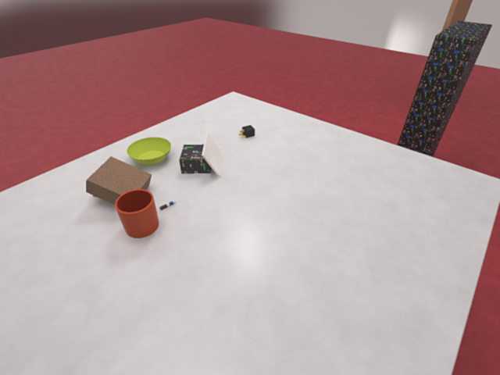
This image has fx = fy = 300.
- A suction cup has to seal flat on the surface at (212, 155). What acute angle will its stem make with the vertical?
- 60 deg
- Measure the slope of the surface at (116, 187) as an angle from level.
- 22 deg
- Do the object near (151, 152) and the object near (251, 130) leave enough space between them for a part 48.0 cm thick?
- No
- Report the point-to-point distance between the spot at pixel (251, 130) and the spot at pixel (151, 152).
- 34.7 cm
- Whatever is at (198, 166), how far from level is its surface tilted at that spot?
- 90 deg
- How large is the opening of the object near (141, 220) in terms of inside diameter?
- 7.7 cm
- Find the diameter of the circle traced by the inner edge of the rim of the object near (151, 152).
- 13.4 cm
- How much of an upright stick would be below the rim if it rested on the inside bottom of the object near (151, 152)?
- 3.6 cm
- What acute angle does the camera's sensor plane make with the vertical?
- 39 deg
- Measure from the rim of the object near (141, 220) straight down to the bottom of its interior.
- 7.8 cm
